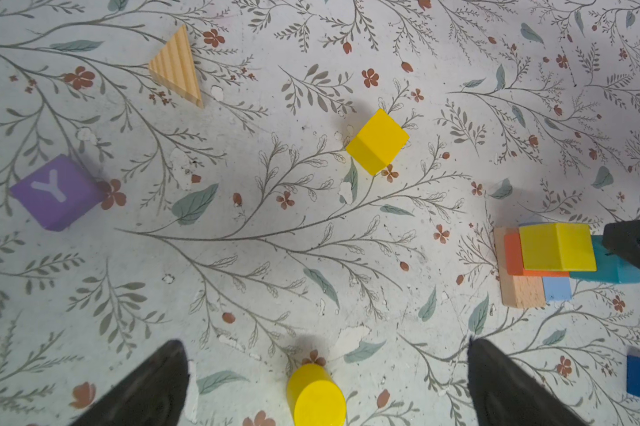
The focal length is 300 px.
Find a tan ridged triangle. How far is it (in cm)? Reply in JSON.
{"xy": [171, 69], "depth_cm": 20.0}
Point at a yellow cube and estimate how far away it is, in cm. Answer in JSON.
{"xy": [380, 139], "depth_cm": 21.3}
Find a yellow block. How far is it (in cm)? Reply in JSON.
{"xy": [315, 396], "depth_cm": 16.6}
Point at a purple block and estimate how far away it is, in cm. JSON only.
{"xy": [59, 192], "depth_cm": 16.8}
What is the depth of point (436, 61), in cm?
28.1
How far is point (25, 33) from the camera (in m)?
0.194
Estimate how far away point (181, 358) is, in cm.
9.1
